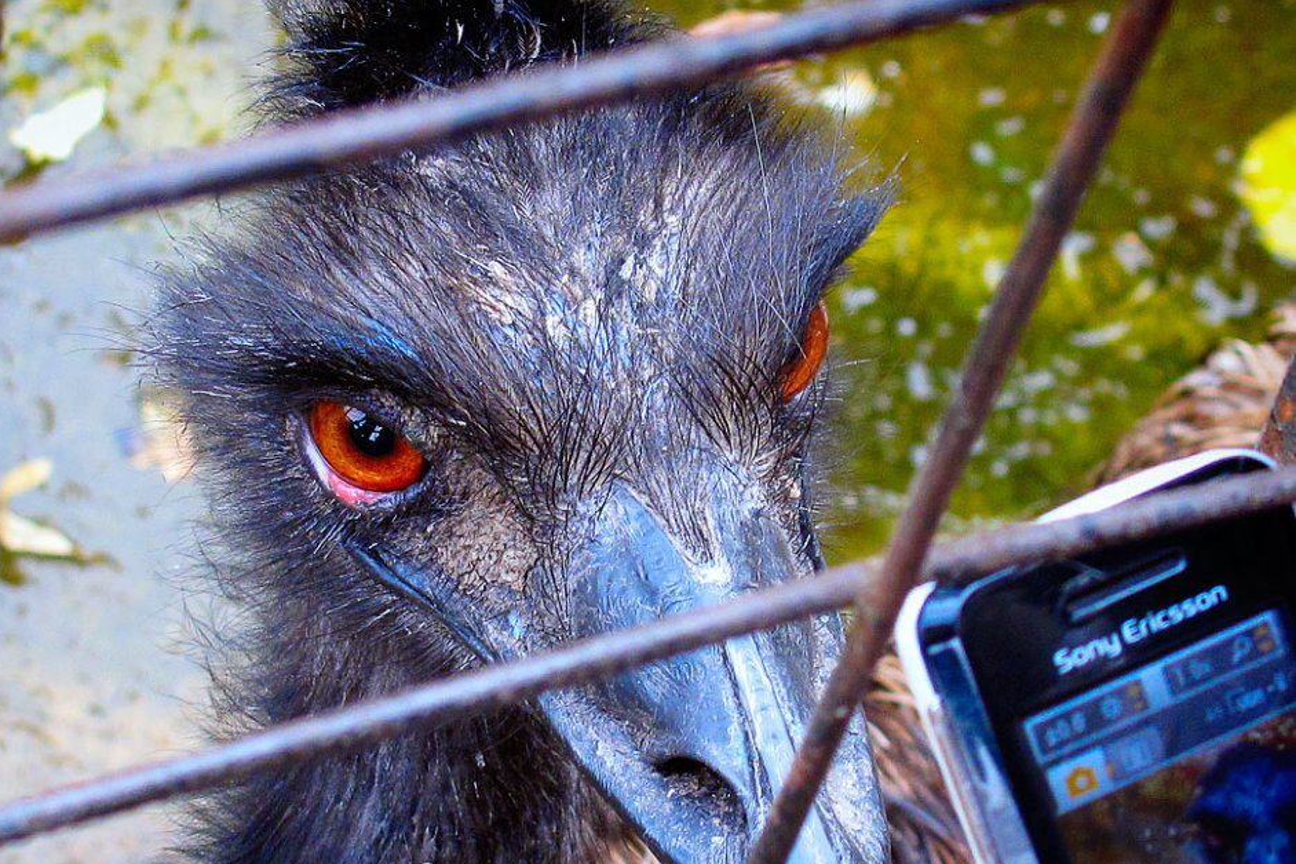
How much distance separates the camera from the yellow leaf near (59, 127)? Tell me briefly.
=> Maybe 40.4 inches.
The yellow leaf near (59, 127) less wide than 2 inches? True or false?
=> true
how long is the yellow leaf near (59, 127)
Tell me briefly.
=> 1.7 inches end to end.
